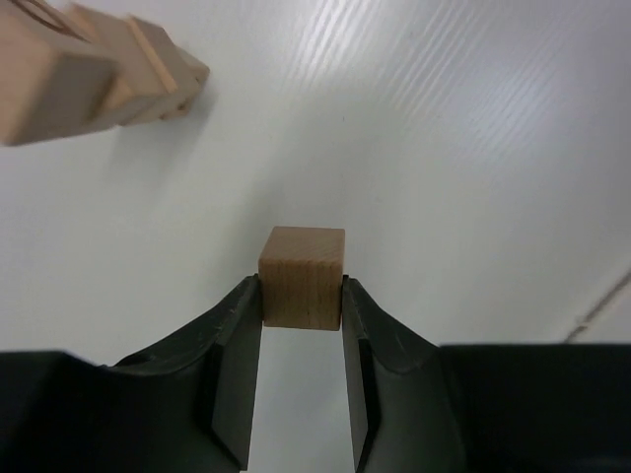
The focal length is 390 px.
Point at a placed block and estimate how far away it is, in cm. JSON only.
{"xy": [301, 261], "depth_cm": 14.0}
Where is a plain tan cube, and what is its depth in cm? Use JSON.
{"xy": [180, 84], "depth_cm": 15.1}
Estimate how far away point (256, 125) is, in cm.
20.9
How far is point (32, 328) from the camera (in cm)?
26.1
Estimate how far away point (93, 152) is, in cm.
21.6
